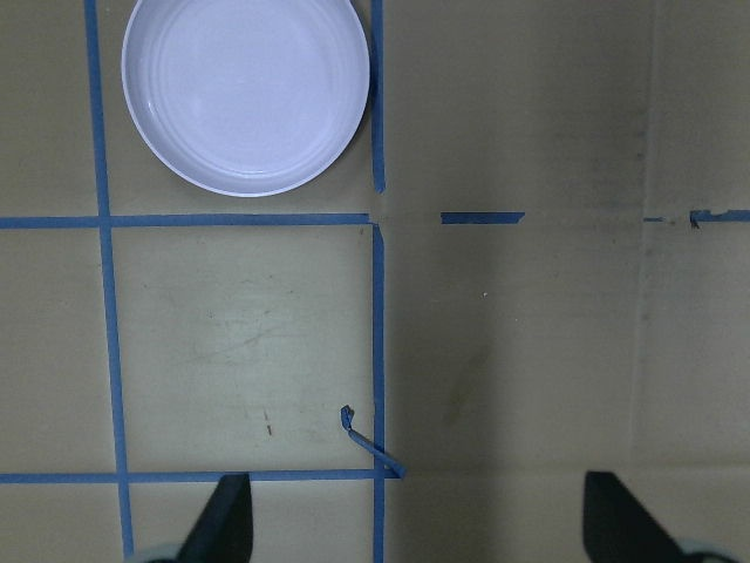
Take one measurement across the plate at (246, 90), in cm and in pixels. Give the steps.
Actual size ~ 19.6 cm
Opposite edges: (125, 98), (366, 98)
Size in the image = 366 - 125 = 241 px
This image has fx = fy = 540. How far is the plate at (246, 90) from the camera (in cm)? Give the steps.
Depth = focal length * actual size / size in the image = 540 * 19.6 / 241 = 43.9 cm
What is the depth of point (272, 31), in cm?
45.3
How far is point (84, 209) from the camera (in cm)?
47.5
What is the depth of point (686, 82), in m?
0.469
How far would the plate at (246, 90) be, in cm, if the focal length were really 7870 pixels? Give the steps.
Depth = focal length * actual size / size in the image = 7870 * 19.6 / 241 = 640.0 cm
